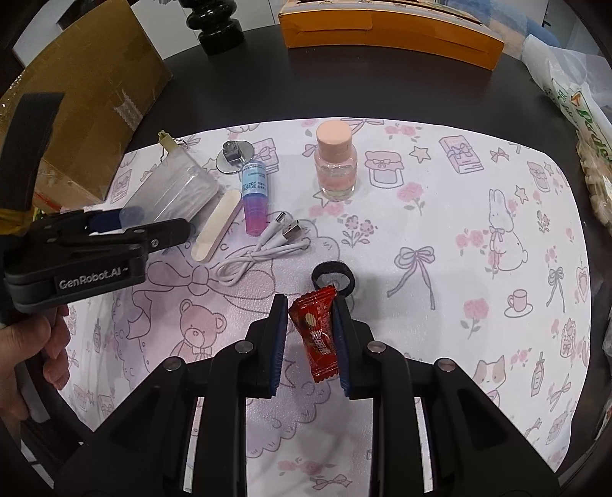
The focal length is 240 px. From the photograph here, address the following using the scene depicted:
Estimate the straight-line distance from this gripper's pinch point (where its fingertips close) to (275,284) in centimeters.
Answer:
3.8

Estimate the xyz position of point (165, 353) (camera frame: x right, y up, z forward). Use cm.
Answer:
(-11.6, -9.2, 15.3)

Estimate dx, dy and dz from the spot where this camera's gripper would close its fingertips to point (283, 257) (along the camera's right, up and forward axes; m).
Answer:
(-0.018, 0.026, 0.036)

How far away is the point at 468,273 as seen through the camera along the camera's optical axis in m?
0.14

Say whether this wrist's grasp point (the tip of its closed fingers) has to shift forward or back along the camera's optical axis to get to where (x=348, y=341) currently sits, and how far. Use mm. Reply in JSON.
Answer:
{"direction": "back", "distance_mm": 50}

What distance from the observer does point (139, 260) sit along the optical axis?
9.5 cm

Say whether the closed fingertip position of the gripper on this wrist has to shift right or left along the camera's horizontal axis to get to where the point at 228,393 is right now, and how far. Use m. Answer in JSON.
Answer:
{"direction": "left", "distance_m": 0.022}

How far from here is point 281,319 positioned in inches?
3.81

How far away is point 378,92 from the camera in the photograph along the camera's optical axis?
20.6 centimetres

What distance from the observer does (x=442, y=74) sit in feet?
0.69

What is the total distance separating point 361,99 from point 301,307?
0.21 m

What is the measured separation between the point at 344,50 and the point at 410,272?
0.999ft

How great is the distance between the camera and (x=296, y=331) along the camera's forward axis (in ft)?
0.48

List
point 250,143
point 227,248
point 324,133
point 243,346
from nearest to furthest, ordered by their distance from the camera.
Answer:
point 243,346 → point 324,133 → point 227,248 → point 250,143

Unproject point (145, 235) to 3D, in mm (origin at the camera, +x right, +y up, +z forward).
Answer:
(-99, 4, 120)

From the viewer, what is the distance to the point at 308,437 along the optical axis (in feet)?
0.40

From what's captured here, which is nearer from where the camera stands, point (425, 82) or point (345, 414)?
point (345, 414)

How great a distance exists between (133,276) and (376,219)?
15.7cm

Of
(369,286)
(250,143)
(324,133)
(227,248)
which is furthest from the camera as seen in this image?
(250,143)

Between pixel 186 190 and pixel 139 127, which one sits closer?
pixel 186 190

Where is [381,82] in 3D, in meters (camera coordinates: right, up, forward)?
(0.085, 0.180, 0.212)

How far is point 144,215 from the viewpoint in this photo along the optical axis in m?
0.16

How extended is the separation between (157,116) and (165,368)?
34.9cm

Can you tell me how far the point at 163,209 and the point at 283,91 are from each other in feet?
0.59

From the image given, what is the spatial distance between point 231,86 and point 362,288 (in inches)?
11.18

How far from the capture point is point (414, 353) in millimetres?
131

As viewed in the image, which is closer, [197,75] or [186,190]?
[186,190]
